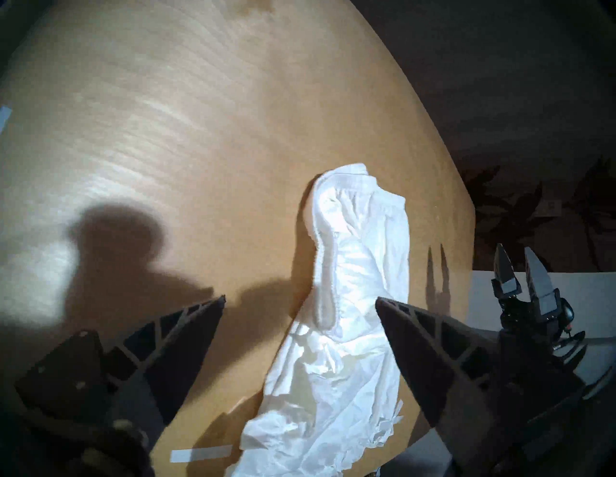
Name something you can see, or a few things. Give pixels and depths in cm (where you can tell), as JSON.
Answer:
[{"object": "pants", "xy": [359, 266]}, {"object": "white tape strip", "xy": [200, 454], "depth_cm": 12.7}]

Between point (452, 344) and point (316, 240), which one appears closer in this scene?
point (452, 344)

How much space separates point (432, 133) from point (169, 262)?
478mm

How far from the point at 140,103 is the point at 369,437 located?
1.238 ft

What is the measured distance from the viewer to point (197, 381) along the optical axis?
133 mm

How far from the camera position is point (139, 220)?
115 millimetres

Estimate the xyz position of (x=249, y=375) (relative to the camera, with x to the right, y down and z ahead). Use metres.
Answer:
(-0.039, 0.098, 0.157)

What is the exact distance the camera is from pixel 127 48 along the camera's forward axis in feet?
0.34

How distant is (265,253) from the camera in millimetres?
168

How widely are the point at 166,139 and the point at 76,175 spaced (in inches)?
2.02

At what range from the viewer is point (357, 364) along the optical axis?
226 mm

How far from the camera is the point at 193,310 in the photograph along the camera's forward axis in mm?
91

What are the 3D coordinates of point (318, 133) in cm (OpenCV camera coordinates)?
(1.3, -9.4, 20.7)

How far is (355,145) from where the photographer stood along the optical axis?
24.4 cm

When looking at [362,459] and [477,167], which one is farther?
[477,167]

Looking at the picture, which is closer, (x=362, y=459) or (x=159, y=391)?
(x=159, y=391)

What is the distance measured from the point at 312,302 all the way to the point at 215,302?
95 millimetres

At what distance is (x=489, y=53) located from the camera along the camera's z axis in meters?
0.61
